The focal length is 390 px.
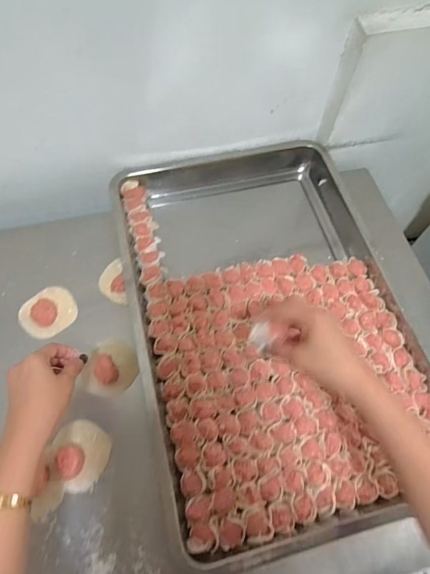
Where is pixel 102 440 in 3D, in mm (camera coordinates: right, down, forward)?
(-148, 202, 510)

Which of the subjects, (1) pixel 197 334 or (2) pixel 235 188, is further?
(2) pixel 235 188

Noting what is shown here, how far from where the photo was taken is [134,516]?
473mm

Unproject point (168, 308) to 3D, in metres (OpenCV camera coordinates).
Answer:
(-0.068, 0.032, 0.567)

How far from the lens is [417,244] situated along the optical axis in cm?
91.0

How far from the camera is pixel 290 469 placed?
47.4 cm

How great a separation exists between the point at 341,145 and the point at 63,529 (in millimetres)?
727

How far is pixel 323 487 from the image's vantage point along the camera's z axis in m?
0.463

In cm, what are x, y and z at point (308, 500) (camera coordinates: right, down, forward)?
(11.1, 25.2, 45.6)

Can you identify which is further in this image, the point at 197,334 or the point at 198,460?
the point at 197,334

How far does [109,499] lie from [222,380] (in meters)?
0.201

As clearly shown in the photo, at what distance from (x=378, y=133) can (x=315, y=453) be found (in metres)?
0.565

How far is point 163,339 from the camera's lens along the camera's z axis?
1.776 ft

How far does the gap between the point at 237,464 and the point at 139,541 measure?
14.6cm

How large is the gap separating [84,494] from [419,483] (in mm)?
379

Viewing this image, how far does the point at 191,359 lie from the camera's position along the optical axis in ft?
1.746

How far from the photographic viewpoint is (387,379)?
525 millimetres

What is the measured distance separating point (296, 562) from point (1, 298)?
1.797ft

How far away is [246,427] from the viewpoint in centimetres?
49.5

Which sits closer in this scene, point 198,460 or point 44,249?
point 198,460

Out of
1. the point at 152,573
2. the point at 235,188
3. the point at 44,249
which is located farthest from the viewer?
the point at 235,188

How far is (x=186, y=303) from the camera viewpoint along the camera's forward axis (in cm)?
57.2

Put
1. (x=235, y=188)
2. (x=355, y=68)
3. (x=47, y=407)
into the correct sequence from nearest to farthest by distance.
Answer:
(x=47, y=407) → (x=355, y=68) → (x=235, y=188)
